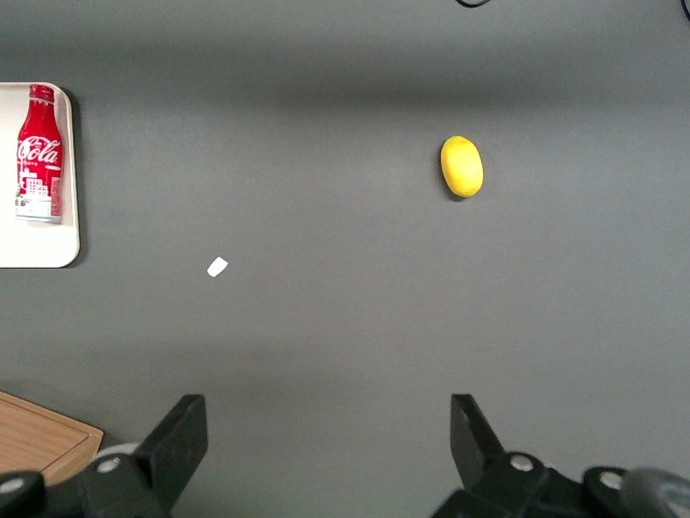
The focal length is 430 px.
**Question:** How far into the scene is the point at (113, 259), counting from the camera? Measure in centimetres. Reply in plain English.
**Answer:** 58.4 cm, roughly.

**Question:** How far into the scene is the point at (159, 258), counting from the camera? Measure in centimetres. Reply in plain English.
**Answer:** 58.4 cm, roughly.

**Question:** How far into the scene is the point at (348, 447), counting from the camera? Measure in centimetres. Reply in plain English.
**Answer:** 62.0 cm, roughly.

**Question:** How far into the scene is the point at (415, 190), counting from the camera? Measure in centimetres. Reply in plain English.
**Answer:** 57.6 cm, roughly.

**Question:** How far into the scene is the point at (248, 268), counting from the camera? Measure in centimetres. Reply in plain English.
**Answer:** 58.4 cm, roughly.

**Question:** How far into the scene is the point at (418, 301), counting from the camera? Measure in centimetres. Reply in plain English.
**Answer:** 59.4 cm, roughly.

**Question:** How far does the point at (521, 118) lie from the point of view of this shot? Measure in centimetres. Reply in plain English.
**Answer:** 57.0 cm.

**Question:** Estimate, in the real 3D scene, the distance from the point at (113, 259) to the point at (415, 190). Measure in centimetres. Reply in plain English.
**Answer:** 42.0 cm

